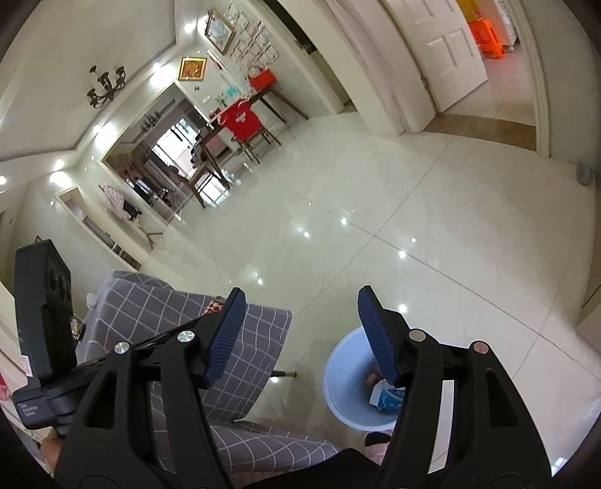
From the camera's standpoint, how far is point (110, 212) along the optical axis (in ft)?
10.367

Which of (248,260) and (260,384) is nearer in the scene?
(260,384)

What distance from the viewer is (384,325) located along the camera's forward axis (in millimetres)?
84

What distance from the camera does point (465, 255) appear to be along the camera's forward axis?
0.673 m

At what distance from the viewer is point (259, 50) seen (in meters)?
2.215

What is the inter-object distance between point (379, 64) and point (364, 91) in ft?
0.801

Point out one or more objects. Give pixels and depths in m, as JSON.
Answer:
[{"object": "blue-and-white carton", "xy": [388, 398], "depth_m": 0.479}]

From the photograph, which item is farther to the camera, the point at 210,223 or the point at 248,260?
the point at 210,223

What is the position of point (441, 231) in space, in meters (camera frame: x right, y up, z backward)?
(0.549, -0.002, -0.798)

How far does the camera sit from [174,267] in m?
2.281

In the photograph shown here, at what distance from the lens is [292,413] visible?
0.642m

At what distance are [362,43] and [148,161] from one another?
487.9 centimetres

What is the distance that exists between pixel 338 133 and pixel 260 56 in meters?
1.652

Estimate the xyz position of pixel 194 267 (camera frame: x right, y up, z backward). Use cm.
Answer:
(-97.6, -32.9, -193.1)

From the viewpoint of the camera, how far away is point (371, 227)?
103.9cm

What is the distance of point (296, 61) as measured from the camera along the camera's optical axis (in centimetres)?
200.3

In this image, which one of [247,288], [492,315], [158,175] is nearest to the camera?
[492,315]

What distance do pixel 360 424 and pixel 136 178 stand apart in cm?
538.1
